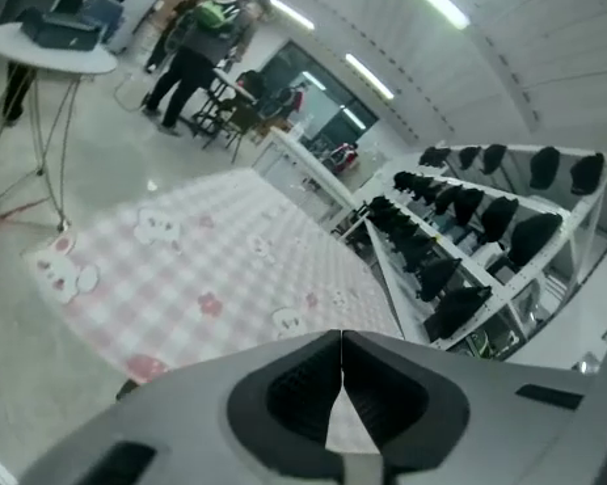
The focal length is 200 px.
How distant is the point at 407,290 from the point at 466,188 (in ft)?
2.576

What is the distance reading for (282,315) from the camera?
0.338 meters

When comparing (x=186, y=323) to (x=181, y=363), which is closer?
(x=181, y=363)

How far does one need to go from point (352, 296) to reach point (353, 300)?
16mm

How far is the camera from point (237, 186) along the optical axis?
0.549 m

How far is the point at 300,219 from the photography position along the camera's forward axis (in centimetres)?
70.4

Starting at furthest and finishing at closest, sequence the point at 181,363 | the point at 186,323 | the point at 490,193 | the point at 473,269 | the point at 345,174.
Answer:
1. the point at 345,174
2. the point at 490,193
3. the point at 473,269
4. the point at 186,323
5. the point at 181,363

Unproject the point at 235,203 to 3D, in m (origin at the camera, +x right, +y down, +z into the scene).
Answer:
(-0.169, -0.094, 0.484)

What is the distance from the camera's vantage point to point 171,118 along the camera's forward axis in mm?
1778

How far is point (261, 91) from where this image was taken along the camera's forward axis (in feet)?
8.070

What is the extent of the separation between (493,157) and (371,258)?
1.996 metres

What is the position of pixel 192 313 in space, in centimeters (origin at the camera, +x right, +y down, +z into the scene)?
(-14.1, 8.9, 23.4)

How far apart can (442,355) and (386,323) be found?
0.571 meters

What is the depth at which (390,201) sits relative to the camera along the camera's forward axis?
1.896 meters

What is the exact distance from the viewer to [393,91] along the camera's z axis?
300.7 cm

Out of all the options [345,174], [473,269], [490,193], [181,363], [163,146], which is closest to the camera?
[181,363]

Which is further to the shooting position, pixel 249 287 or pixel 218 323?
pixel 249 287

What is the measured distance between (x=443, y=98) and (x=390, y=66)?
1.147 metres

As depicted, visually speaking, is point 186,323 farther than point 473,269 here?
No

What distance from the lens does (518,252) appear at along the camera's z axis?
471 millimetres

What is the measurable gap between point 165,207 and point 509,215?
1119mm

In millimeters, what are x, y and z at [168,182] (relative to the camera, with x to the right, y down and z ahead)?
(-1025, -431, 1359)

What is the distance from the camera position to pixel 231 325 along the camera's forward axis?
0.856ft
